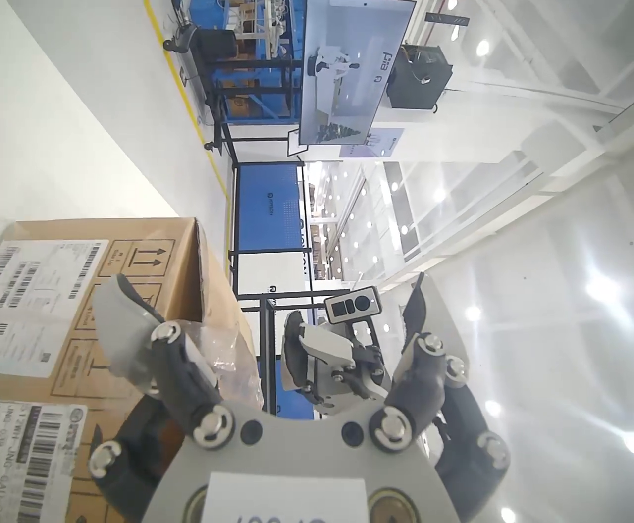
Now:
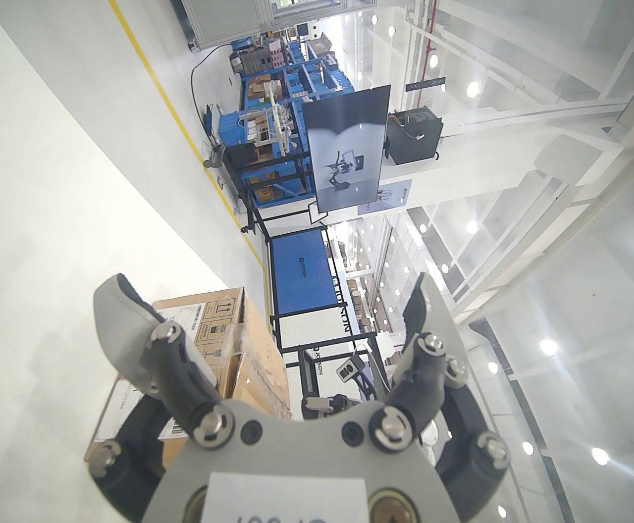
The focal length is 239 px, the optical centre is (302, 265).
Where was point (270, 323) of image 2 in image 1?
[228, 259]
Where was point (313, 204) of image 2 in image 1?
[294, 132]
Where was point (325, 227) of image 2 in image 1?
[301, 163]
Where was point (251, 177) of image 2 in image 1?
[224, 80]
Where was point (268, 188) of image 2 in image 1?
[244, 100]
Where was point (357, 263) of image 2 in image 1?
[323, 210]
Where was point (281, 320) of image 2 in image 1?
[240, 256]
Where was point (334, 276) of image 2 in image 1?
[302, 219]
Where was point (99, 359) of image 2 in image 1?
out of view
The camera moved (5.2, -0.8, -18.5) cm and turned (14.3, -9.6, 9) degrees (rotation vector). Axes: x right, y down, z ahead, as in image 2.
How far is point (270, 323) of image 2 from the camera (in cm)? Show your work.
Match in image 1: (228, 259)
Lens distortion: small
Without the rotation = (228, 259) rotated by (-14.3, 9.6, -9) degrees = (273, 327)
Disparity in y = 327 − 323 = 4 px, too small to triangulate
Depth ≈ 358.1 cm
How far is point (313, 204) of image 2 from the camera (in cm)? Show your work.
Match in image 1: (294, 132)
Lens distortion: small
Without the rotation = (294, 132) rotated by (-14.3, 9.6, -9) degrees = (319, 201)
Disparity in x = 319 − 313 = 6 px, too small to triangulate
Depth ≈ 338.8 cm
